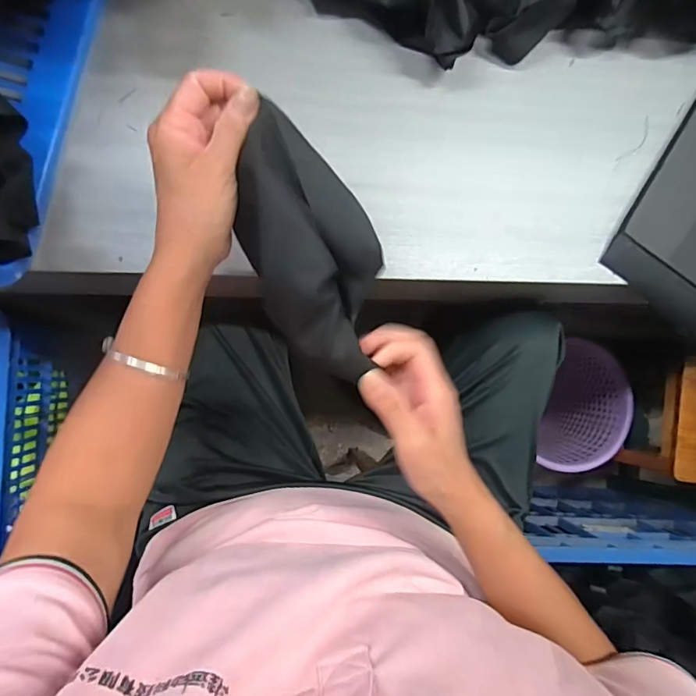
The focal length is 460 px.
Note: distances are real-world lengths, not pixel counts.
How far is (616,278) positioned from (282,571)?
42.9cm

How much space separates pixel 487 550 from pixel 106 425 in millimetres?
299

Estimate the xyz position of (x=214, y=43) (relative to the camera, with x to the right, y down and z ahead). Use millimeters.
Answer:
(-129, -294, 446)

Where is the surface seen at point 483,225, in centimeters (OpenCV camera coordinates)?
(13.9, -12.6, 47.4)

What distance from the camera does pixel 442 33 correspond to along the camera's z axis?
42.8 centimetres

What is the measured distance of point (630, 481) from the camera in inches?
46.71

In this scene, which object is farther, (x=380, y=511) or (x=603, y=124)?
(x=603, y=124)

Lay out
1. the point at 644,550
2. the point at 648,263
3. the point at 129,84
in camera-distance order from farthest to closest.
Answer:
the point at 644,550 > the point at 648,263 > the point at 129,84

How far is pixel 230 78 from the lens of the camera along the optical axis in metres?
0.310

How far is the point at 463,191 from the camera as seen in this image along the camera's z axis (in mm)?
476

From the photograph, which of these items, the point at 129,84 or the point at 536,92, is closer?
the point at 129,84

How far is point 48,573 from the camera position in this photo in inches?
10.77

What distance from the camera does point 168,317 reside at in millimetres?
328

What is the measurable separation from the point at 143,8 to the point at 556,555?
2.853 feet

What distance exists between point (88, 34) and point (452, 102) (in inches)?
13.65

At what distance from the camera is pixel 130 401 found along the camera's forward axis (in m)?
0.330

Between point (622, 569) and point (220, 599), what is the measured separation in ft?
2.340

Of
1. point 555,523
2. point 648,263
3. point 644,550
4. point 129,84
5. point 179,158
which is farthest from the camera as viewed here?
point 555,523

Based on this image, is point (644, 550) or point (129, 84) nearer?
point (129, 84)

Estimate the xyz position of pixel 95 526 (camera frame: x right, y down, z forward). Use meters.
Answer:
(-0.178, 0.126, 0.325)

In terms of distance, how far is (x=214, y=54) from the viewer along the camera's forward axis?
0.446 metres

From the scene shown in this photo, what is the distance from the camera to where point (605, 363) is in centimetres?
97.8

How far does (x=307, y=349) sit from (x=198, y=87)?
19.0cm
